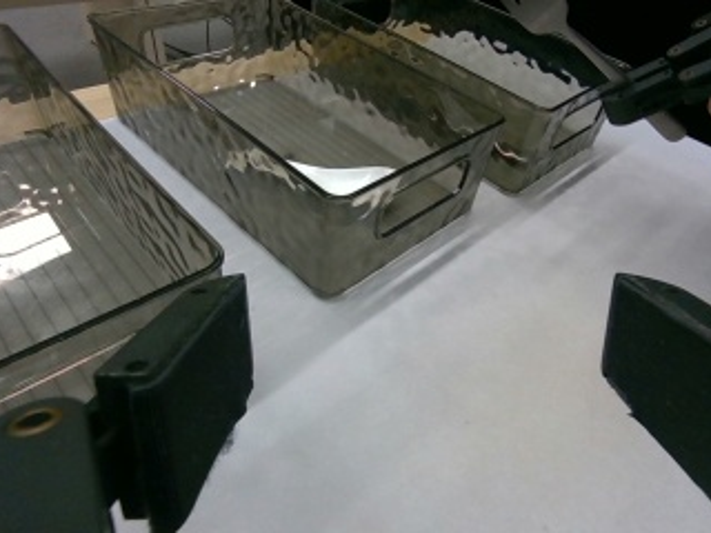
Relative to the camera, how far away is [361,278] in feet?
0.957

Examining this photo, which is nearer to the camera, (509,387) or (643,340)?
(643,340)

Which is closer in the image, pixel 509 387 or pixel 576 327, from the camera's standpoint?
pixel 509 387

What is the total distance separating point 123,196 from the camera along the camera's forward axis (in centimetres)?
27.7

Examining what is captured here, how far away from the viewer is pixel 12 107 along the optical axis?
346 mm

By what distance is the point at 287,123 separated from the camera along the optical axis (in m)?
0.416

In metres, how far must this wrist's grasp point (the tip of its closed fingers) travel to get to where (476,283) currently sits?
0.204

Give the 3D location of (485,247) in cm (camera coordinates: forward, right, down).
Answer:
(33.2, 9.1, -1.3)

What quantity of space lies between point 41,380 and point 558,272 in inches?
11.48

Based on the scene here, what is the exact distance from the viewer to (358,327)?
0.897 feet

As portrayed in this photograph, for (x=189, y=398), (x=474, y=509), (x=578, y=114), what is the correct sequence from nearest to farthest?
(x=189, y=398) → (x=474, y=509) → (x=578, y=114)

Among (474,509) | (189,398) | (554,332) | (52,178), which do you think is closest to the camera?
(189,398)

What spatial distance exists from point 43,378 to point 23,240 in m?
0.160

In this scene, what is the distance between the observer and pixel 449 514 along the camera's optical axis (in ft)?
0.678

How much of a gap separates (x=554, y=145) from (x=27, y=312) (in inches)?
14.42

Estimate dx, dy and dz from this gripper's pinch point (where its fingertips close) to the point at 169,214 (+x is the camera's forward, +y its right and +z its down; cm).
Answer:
(11.2, -10.1, -3.1)

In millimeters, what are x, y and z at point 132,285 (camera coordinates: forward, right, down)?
(276, -123, 10)

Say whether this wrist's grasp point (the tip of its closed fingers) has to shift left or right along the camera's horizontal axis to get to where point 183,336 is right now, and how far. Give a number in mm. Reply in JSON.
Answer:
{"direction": "left", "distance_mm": 44}

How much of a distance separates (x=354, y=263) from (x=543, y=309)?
12.4cm

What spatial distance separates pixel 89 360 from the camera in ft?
0.586

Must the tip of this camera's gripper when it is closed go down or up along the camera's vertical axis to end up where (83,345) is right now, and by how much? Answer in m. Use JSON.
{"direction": "down", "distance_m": 0.020}

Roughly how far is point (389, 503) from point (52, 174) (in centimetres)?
30.1

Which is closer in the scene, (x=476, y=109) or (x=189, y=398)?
(x=189, y=398)

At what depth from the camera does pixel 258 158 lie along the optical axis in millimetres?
261

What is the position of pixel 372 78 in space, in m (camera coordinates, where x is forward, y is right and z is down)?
(0.378, 0.014, -0.147)

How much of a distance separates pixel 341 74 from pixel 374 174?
0.374ft

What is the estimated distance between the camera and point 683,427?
74 mm
